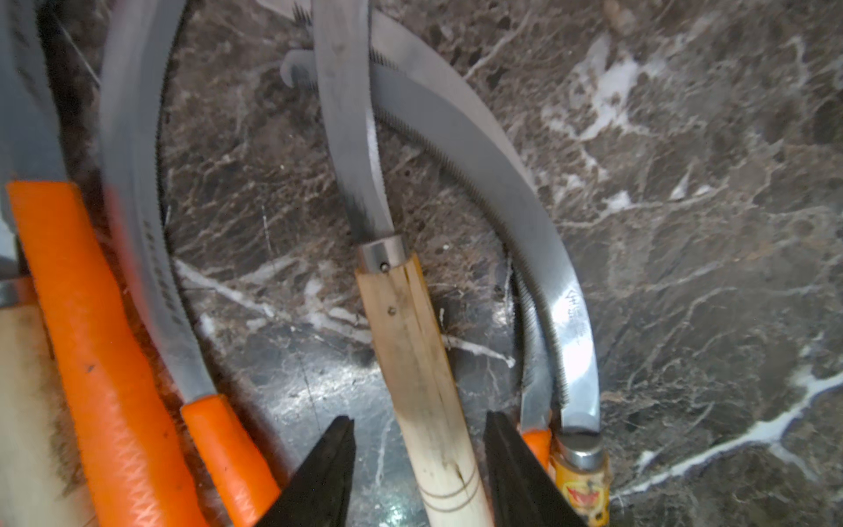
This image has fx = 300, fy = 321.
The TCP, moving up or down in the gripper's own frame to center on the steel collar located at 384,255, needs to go 5.0 centimetres up.
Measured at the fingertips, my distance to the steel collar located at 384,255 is 5.4 centimetres.
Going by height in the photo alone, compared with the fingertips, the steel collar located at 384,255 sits higher.
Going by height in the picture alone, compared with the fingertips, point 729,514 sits lower.
